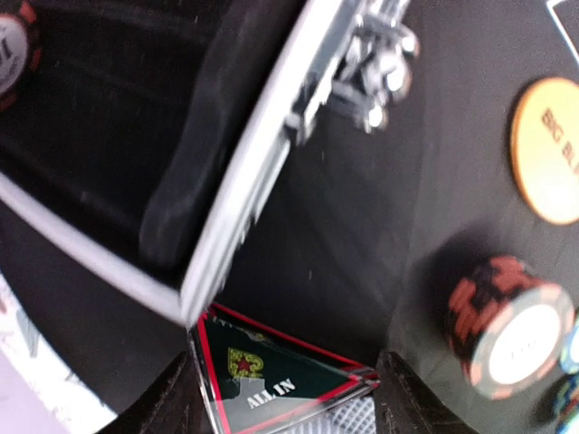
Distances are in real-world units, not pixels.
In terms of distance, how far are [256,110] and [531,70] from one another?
0.308ft

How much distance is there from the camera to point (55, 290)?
100 mm

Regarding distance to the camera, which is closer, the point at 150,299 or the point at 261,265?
the point at 150,299

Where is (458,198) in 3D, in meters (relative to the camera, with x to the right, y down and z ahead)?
(0.051, -0.004, 0.082)

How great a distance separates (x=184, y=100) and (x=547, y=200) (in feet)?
0.374

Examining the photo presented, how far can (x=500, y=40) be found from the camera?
71 millimetres

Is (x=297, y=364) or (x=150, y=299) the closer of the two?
(x=150, y=299)

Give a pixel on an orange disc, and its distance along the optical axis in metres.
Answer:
(547,149), 0.073 metres

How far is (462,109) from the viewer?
7.7 cm

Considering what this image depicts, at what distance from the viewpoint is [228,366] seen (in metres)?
0.078

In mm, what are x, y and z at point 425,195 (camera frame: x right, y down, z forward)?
(40, -5, 83)

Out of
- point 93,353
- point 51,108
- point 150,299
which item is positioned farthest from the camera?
point 93,353

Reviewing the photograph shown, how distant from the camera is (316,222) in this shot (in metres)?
0.087

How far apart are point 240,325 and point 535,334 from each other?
8.9 centimetres

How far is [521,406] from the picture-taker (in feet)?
0.316

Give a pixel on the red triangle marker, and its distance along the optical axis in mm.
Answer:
[280, 380], 77 mm

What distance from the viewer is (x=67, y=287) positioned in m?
0.099

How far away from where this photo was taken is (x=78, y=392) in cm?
11.6

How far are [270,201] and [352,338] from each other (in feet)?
0.170
